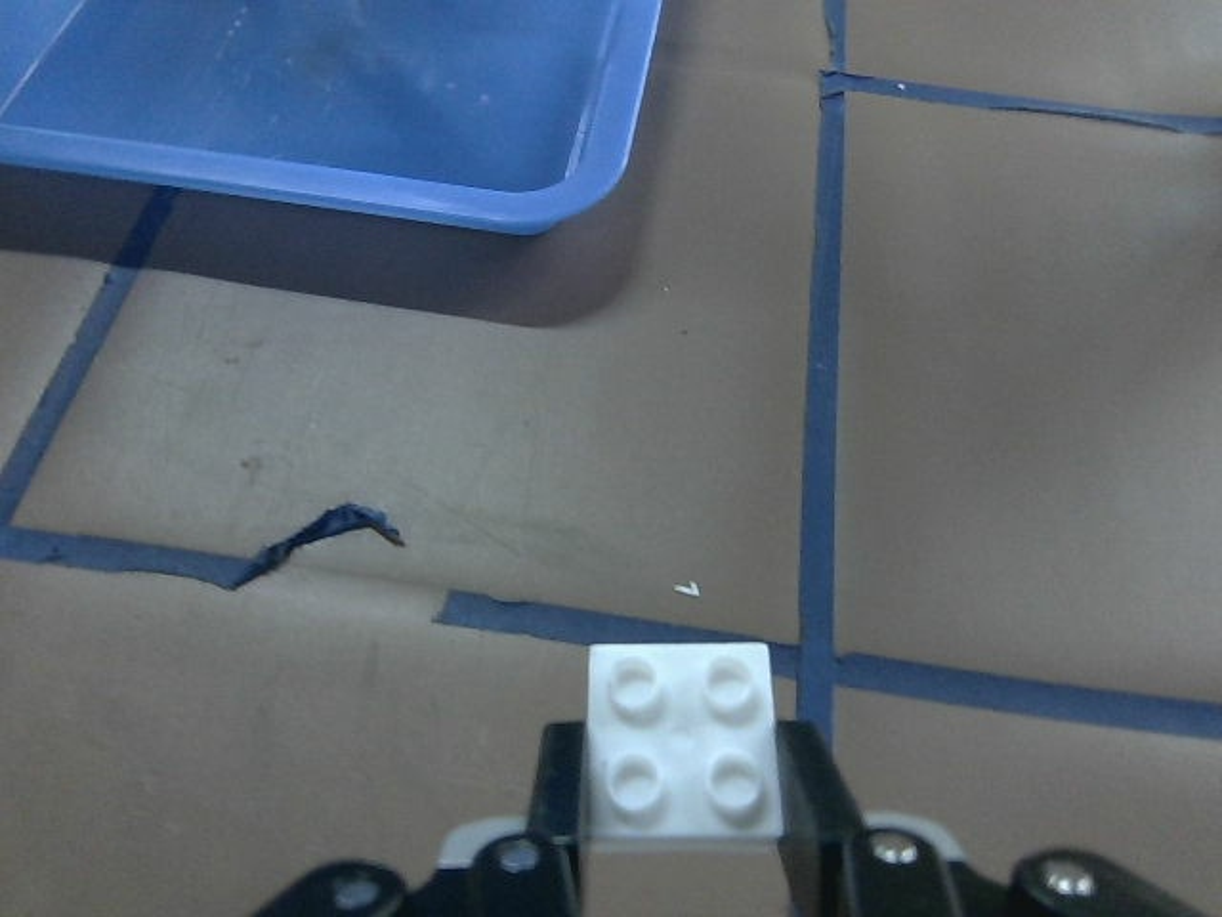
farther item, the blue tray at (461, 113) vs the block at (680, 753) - the blue tray
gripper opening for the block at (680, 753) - 30 millimeters
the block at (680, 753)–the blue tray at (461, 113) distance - 284 millimeters
